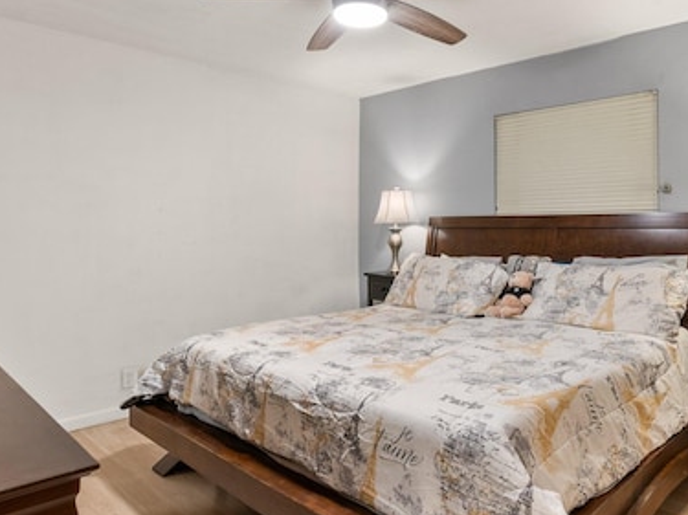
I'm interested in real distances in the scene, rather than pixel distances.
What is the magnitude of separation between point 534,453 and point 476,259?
2195 mm

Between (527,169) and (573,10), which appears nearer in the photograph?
(573,10)

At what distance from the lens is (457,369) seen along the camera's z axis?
2.09 meters

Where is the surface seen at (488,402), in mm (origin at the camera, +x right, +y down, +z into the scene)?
(454, 449, 1696)

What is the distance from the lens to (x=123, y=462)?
10.3 feet

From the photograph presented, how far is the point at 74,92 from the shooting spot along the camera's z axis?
3636 mm

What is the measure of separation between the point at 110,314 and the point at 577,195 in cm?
310

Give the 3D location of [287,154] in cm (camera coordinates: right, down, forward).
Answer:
(-43, -83, 458)

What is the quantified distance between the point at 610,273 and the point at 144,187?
298 centimetres

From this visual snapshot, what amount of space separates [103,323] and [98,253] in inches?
17.4

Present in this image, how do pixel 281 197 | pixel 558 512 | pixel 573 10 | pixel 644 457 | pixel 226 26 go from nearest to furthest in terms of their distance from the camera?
1. pixel 558 512
2. pixel 644 457
3. pixel 573 10
4. pixel 226 26
5. pixel 281 197

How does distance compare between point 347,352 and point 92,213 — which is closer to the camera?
point 347,352

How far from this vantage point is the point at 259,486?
82.6 inches

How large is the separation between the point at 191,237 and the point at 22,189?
1008 millimetres

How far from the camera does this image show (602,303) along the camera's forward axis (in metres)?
2.74

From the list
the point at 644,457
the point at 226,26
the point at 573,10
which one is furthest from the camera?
the point at 226,26

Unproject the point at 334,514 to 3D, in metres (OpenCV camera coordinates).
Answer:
(-0.02, 0.81, 1.82)

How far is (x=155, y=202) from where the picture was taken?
3961 millimetres

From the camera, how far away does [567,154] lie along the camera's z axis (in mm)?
3509

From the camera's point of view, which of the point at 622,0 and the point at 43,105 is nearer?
the point at 622,0

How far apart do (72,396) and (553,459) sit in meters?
3.10

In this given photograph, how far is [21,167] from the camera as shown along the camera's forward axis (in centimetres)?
351

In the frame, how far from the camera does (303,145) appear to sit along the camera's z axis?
15.3 feet
